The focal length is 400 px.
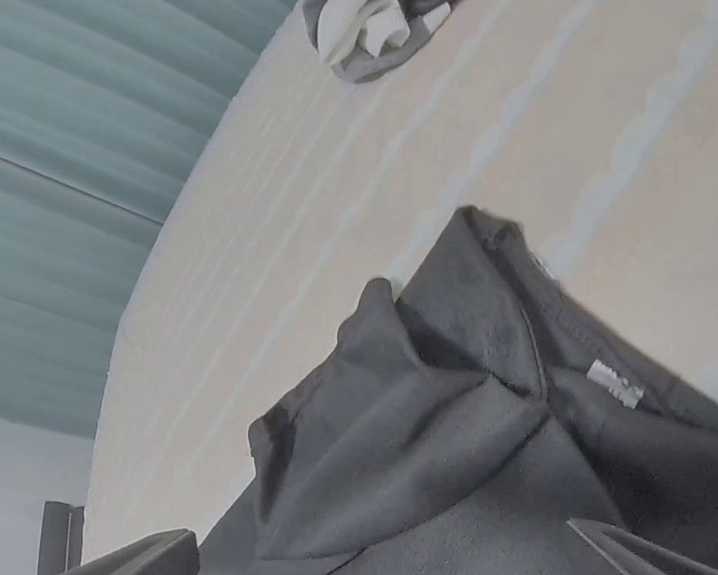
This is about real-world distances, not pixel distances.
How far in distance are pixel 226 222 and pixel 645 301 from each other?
53.9 centimetres

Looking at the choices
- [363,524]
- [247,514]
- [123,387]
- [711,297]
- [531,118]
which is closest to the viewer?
[711,297]

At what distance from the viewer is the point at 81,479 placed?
6.383ft

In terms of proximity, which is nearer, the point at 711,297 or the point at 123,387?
the point at 711,297

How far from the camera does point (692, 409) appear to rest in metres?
0.089

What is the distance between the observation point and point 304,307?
28.3 cm

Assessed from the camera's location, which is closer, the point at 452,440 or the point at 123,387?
the point at 452,440

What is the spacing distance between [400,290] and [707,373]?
0.473 ft

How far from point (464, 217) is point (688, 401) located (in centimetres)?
11.5

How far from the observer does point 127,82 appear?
1.263 meters

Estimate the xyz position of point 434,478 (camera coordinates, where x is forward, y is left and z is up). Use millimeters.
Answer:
(132, -27, -68)

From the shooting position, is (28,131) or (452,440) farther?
(28,131)

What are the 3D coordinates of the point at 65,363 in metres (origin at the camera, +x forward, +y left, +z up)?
(1.826, 1.569, -0.368)

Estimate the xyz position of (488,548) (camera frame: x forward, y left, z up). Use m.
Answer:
(0.110, -0.042, -0.084)

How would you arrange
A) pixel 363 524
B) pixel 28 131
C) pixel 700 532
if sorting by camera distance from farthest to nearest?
1. pixel 28 131
2. pixel 363 524
3. pixel 700 532

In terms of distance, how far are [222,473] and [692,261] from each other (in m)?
0.331

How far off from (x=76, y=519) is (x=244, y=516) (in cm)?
245.7

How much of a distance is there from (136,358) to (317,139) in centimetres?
69.1

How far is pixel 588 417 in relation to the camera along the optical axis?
108 mm

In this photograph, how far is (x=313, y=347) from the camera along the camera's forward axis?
0.254m

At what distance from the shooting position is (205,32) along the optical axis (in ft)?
4.136

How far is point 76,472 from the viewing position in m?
1.960

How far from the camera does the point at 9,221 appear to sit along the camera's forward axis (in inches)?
53.52
